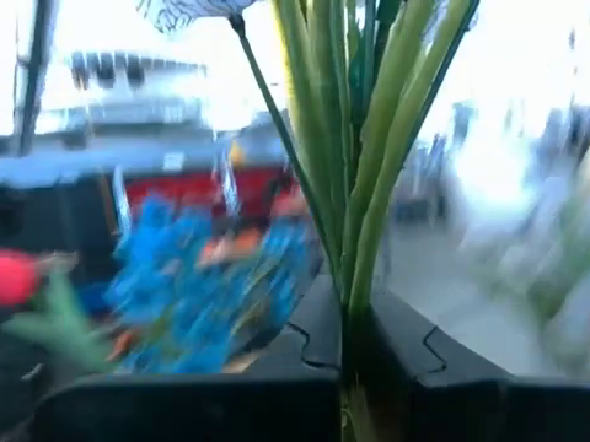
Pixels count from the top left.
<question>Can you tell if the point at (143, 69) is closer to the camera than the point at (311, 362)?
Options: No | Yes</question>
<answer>No</answer>
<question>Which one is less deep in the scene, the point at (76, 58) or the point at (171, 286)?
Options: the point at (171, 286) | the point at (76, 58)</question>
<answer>the point at (171, 286)</answer>
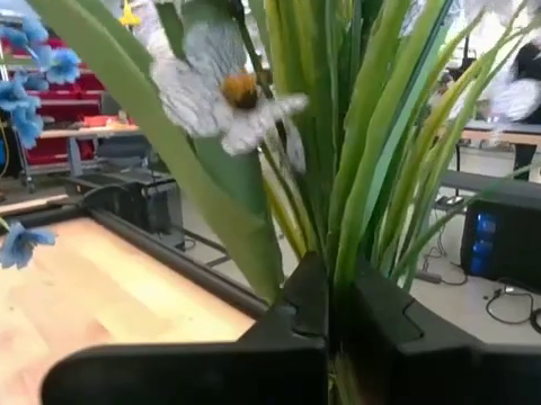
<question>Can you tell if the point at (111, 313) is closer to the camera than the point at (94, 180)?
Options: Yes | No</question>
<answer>Yes</answer>
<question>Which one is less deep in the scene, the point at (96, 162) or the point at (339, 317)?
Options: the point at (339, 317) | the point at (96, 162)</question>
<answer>the point at (339, 317)</answer>
